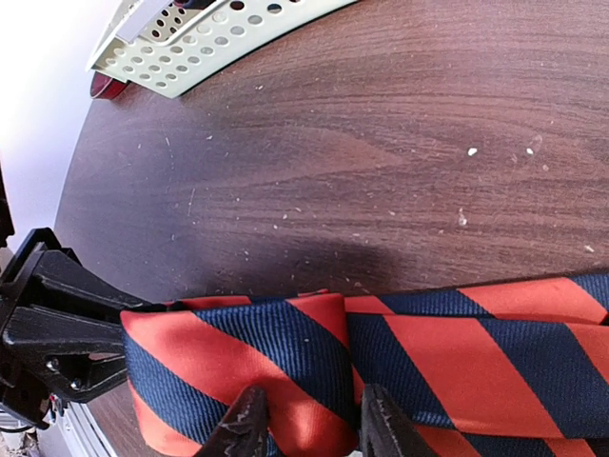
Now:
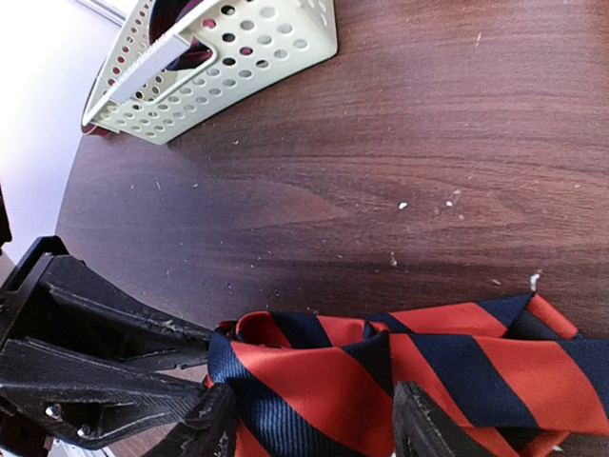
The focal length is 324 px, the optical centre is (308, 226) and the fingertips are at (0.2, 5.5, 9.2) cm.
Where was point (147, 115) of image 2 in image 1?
[158, 60]
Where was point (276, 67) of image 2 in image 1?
[310, 2]
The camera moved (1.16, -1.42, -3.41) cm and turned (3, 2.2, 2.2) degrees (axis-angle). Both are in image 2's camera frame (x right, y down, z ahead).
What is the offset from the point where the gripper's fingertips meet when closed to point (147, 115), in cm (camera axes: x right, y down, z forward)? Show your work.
In image 1: (158, 60)
Lens distortion: too large to triangulate
Depth by eye ≈ 22.6 cm
Right of the camera ≈ -12.9 cm
Down from the camera ≈ -8.8 cm
From the fingertips = (right, down, depth) - fingertips = (-12.9, -8.8, 22.6) - (0.2, 5.5, 9.2) = (-13.1, -14.3, 13.4) cm
Between the fingers? no
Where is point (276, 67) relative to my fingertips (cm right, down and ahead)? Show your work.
In image 1: (310, 2)
Lens distortion: too large to triangulate
Depth by eye ≈ 19.0 cm
Right of the camera ≈ -2.1 cm
Down from the camera ≈ -10.2 cm
From the fingertips = (right, down, depth) - fingertips = (-2.1, -10.2, 19.0) - (0.2, 5.5, 9.2) = (-2.3, -15.7, 9.8) cm
Between the fingers? no
